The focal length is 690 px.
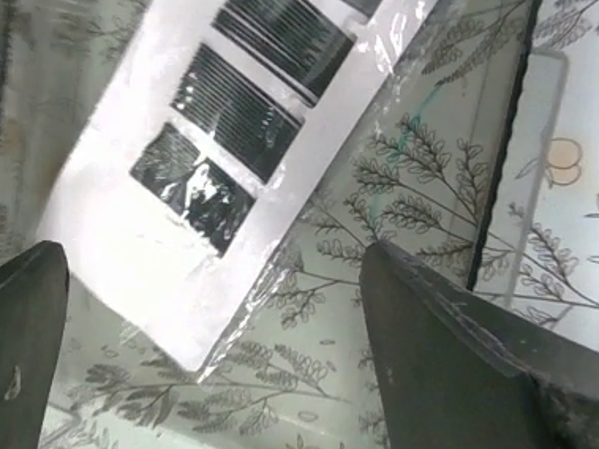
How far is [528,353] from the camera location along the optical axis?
0.294 feet

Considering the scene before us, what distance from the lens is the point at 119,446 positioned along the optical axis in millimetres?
263

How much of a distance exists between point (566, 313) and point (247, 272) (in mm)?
97

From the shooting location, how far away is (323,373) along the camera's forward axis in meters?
0.233

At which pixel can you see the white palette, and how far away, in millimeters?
[259,78], 222 millimeters

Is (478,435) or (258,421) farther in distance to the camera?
(258,421)

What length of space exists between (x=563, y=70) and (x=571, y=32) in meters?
0.011

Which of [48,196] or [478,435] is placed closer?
[478,435]

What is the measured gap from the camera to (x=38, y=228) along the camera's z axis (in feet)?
0.806

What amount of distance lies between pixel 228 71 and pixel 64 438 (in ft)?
0.526

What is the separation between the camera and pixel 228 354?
0.797 ft

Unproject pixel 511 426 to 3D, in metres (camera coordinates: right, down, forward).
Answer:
(0.022, 0.021, 0.078)

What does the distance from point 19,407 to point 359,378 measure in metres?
0.137

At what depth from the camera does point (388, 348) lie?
0.133m

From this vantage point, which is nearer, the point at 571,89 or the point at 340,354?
the point at 571,89

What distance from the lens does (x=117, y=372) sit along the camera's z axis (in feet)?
0.844

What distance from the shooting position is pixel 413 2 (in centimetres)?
20.6

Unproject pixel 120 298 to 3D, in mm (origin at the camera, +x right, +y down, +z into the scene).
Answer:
(-65, 26, 242)
